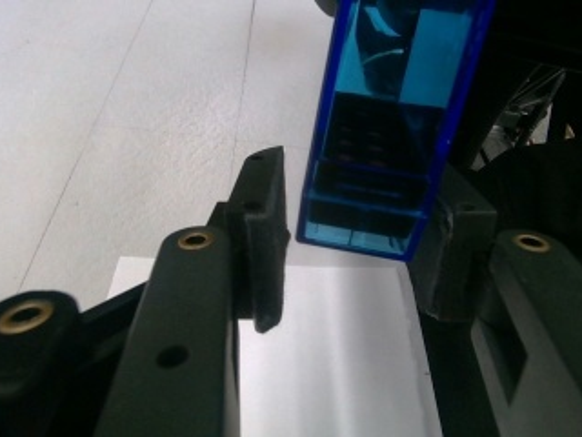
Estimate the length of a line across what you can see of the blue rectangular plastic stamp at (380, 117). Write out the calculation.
Physical size: about 2.8 cm
Opposite edges: (320, 106), (453, 131)
Size in pixels = sqrt((453 - 320)^2 + (131 - 106)^2) = 135 px
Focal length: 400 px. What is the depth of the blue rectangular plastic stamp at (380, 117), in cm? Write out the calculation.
Depth = focal length * physical size / size in pixels = 400 * 2.8 / 135 = 8.3 cm
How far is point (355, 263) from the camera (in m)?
0.227
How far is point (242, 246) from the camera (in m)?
0.081
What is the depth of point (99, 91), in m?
0.276
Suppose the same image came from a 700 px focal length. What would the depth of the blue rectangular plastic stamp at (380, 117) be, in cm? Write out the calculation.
Depth = focal length * physical size / size in pixels = 700 * 2.8 / 135 = 14.5 cm
